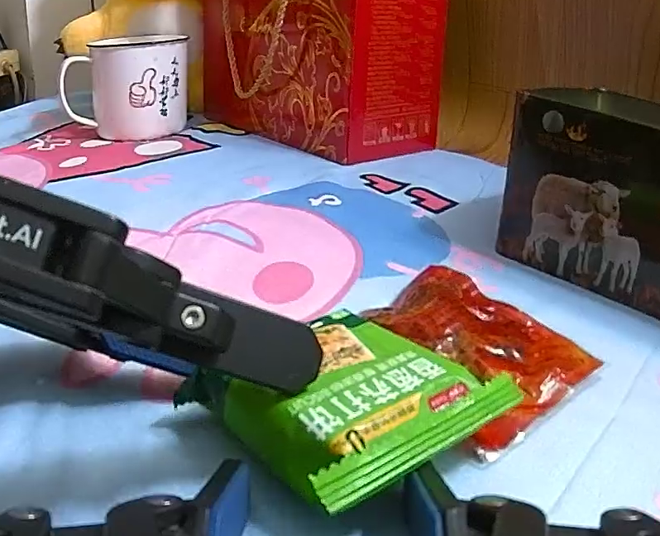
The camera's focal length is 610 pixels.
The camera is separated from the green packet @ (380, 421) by 135 mm.
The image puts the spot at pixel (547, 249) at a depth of 284 mm.
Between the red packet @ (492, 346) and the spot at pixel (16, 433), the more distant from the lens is the red packet @ (492, 346).
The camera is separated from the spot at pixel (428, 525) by 104 mm.
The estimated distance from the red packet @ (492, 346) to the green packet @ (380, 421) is 85 mm.
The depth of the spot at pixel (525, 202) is 287 mm.
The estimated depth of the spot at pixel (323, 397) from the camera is 144 mm.
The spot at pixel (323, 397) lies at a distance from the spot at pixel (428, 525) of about 47 mm.
